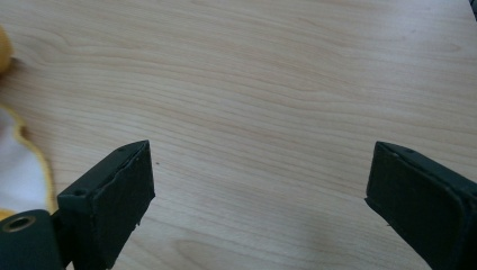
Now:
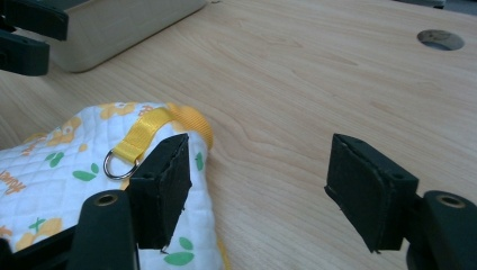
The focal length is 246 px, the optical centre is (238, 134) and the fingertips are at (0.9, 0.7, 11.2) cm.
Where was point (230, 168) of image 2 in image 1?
[45, 69]
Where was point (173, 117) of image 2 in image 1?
out of view
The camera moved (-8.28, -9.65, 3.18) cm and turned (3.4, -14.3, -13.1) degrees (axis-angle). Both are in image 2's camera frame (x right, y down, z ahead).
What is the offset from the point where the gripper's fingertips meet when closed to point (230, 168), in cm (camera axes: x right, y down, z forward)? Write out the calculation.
Match in image 1: (45, 69)
Lens distortion: small
With the camera's turn undone = (45, 69) rotated by (-3.4, 14.3, 13.1) degrees = (146, 63)
Shift in y = 63 - 168 = -105 px
Pixels from centre = 63 - 134 = -71 px
Depth = (focal length · move down - pixels from centre · move ahead) / shift = (246 · (-9.65) - (-71) · 3.18) / (-105) = (-2373.9 - (-225.78)) / (-105) = -2148.12 / (-105) = 20.5 cm
Right of the camera = (x - centre x) · depth / focal length = (230 - 238) · 20.5 / 246 = -0.7 cm
Down from the camera = (y - centre y) · depth / focal length = (168 - 134) · 20.5 / 246 = 2.8 cm
From the fingertips = (right, down, depth) - fingertips = (-0.7, 2.8, 20.5) - (0.9, 0.7, 11.2) = (-1.6, 2.1, 9.3) cm
Is that point where the fingertips would close? no
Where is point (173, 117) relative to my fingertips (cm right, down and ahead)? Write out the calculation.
Match in image 1: out of view, so can't triangulate
Depth by eye ≈ 17.0 cm
Right of the camera = (x - centre x) · depth / focal length = (173 - 238) · 17.0 / 246 = -4.5 cm
Down from the camera = (y - centre y) · depth / focal length = (117 - 134) · 17.0 / 246 = -1.2 cm
From the fingertips = (right, down, depth) - fingertips = (-4.5, -1.2, 17.0) - (0.9, 0.7, 11.2) = (-5.4, -1.9, 5.8) cm
Is that point where the fingertips would close? no
